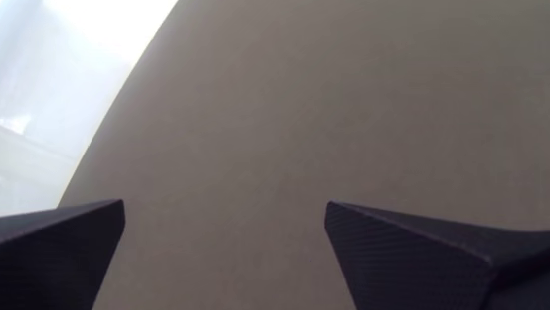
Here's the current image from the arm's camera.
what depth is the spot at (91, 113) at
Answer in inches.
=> Maybe 22.3 in.
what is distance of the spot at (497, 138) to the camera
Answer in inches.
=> Roughly 10.5 in from the viewpoint.
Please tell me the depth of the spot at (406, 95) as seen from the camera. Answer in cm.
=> Maybe 31.5 cm.
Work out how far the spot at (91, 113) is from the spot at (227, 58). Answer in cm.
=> Approximately 31.9 cm.
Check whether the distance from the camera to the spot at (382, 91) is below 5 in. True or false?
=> False
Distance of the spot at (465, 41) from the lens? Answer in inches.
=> Around 11.9 in.
